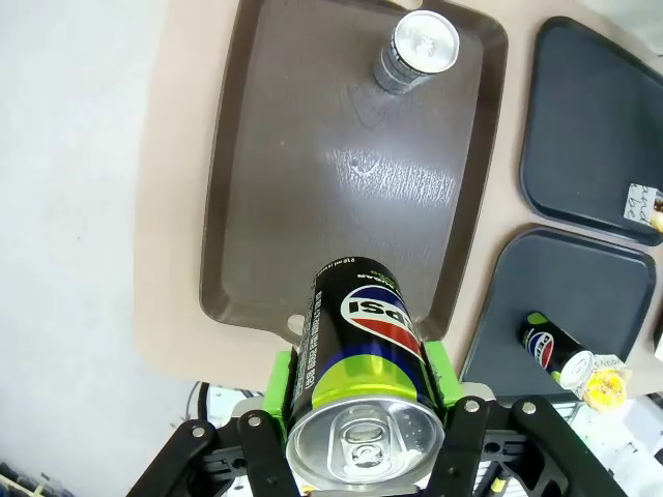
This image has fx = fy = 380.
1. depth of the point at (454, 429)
About 9.0 centimeters
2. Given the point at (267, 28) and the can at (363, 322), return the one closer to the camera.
The can at (363, 322)
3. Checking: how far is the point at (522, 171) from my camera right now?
About 39.3 centimeters
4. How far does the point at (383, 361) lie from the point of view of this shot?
About 11.4 centimeters
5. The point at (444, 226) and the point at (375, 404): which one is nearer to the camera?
The point at (375, 404)
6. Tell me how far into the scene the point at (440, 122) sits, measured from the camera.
About 37.7 centimeters
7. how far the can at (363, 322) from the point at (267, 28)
About 34.0 centimeters
